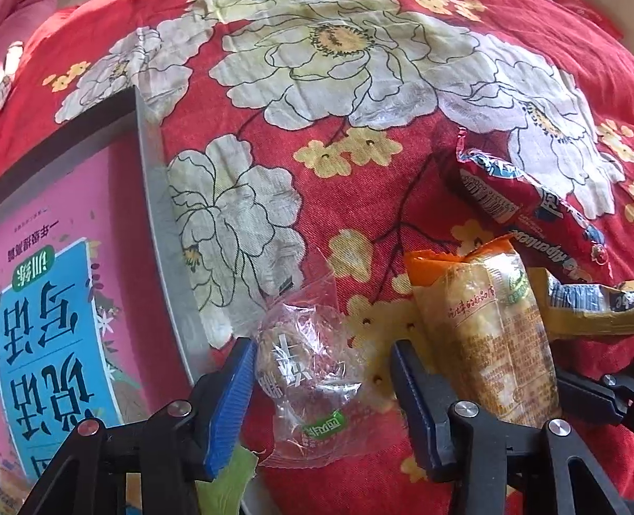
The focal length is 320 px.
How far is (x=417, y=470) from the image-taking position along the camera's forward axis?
108mm

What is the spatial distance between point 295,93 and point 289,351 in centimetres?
14.2

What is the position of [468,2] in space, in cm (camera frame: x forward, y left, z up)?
(20.9, -13.9, 24.1)

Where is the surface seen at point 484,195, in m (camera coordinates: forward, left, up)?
(0.122, -0.070, 0.027)

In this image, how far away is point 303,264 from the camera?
5.41 inches

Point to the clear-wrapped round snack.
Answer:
(302, 371)

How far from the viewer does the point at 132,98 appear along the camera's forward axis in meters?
0.158

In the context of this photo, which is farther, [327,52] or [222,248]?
[327,52]

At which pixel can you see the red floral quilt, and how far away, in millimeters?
[334,34], 188 millimeters

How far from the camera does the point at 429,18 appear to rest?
180 millimetres

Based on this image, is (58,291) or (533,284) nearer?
(533,284)

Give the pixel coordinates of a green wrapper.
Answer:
(228,507)

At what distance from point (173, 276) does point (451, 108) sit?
158mm

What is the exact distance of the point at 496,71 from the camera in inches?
6.05

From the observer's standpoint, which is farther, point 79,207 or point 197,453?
point 79,207

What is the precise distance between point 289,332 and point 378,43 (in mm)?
192

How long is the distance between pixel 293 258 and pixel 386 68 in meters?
0.131

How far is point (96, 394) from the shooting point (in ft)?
0.412

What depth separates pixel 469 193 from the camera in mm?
128

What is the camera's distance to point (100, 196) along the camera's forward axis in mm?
161
